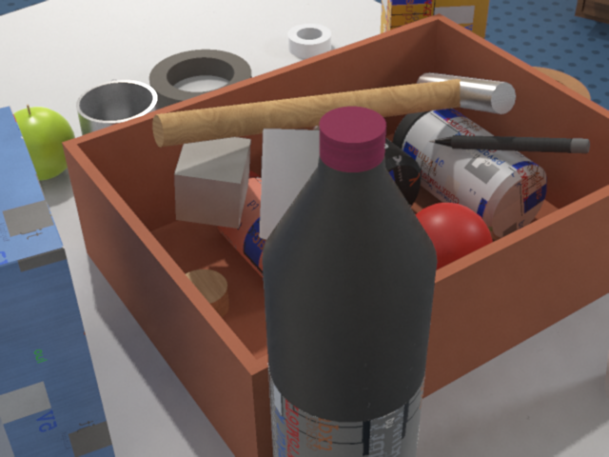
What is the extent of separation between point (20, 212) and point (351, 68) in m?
0.426

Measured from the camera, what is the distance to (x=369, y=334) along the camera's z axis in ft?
1.406

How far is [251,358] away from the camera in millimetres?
551

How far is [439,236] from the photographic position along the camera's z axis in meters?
0.712

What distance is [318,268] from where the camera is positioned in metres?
0.419

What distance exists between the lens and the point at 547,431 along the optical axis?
65.3 centimetres

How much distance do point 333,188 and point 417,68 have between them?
1.750 feet

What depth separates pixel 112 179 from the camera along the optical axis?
0.772m

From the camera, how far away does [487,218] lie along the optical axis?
77.5 cm

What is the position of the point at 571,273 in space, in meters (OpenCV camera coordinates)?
(0.209, 0.035, 0.705)

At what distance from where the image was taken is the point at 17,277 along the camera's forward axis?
1.621 ft

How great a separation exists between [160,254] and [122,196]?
7.01 inches

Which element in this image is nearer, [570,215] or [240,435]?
[240,435]

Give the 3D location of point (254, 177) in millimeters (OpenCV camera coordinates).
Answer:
(-44, -45, 796)

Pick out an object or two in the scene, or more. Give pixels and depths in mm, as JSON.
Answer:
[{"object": "cube", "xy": [212, 181], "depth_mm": 705}, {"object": "jar", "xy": [473, 171], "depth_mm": 782}]

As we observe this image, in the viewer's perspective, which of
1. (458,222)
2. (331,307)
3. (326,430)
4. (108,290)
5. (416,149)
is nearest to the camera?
(331,307)

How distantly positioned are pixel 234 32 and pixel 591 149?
1.693 ft

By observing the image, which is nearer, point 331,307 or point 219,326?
point 331,307
